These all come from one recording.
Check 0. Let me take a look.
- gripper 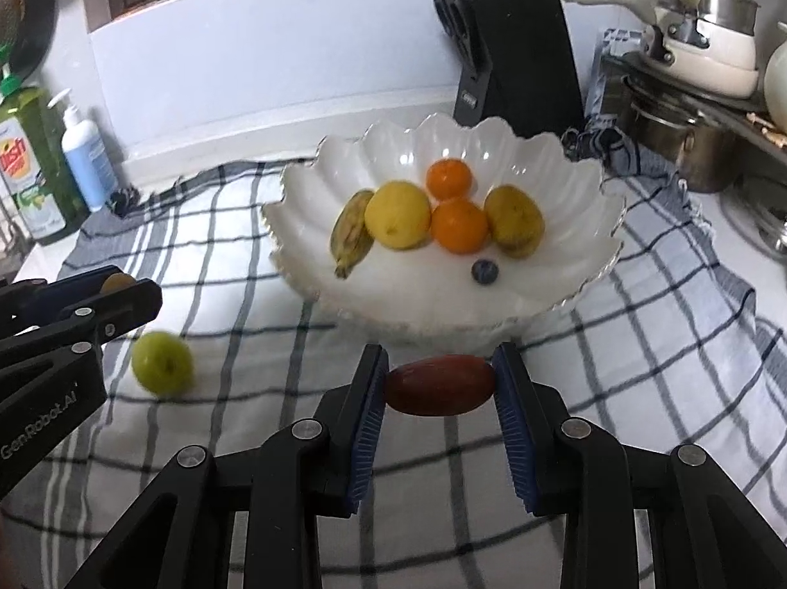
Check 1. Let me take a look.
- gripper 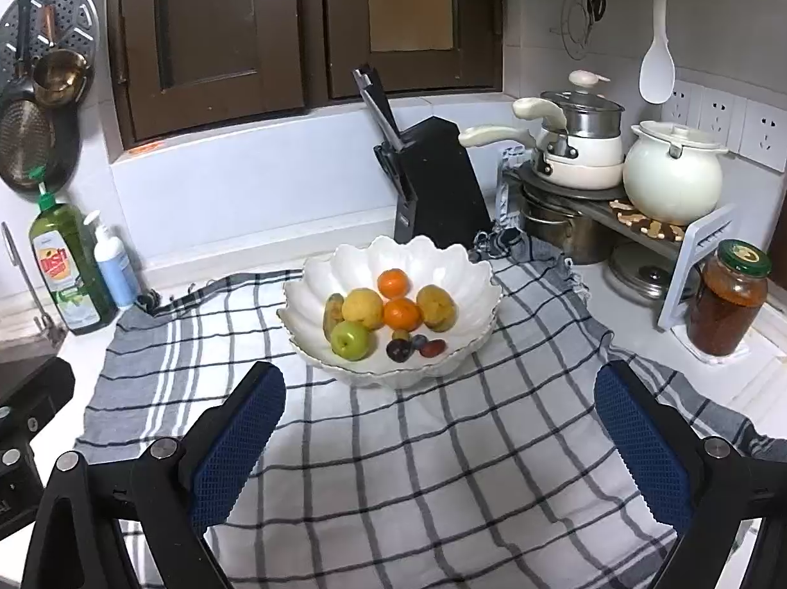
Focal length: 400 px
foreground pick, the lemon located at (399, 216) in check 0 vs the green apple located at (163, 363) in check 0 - the green apple
